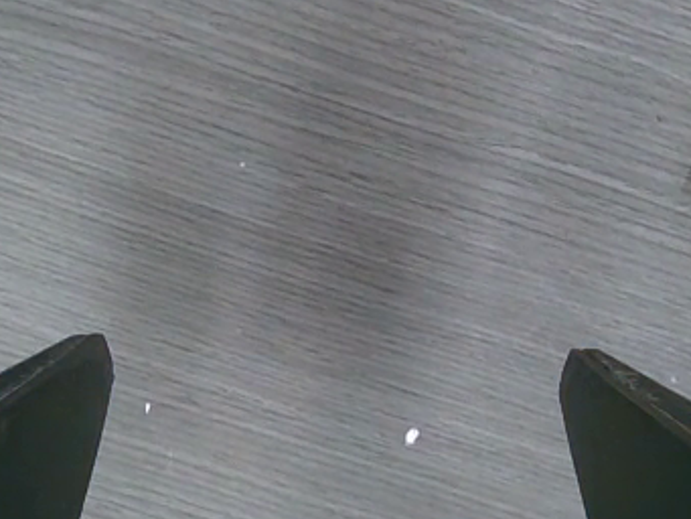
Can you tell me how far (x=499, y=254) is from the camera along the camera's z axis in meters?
0.23

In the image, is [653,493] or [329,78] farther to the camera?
[329,78]

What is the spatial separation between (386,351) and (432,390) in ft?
0.06

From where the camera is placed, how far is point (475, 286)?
0.24 m

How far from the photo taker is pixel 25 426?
4.45 inches

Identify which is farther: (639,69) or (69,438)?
(639,69)

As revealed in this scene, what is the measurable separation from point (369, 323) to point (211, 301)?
0.155 ft

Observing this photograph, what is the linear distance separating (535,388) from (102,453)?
133mm

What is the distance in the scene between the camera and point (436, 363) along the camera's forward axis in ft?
0.78

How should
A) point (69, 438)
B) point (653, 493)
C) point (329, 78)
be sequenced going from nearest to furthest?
point (653, 493) < point (69, 438) < point (329, 78)

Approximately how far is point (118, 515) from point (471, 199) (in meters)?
0.14

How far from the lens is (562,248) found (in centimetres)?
23.6

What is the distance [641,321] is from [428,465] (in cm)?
7.8

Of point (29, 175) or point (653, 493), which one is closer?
point (653, 493)

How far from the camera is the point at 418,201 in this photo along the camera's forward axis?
233 millimetres

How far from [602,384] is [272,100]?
0.14m

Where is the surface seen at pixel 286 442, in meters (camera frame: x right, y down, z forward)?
(-0.018, 0.056, 0.240)

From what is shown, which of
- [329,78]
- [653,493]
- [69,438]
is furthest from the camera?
[329,78]

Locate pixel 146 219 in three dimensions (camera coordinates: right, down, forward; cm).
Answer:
(-5.8, -1.2, 23.2)

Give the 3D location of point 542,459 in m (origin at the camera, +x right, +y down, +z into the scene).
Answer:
(0.060, 0.061, 0.242)

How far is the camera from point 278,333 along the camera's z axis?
0.24 metres

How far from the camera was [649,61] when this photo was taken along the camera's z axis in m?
0.23

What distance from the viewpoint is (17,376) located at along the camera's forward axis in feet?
0.40
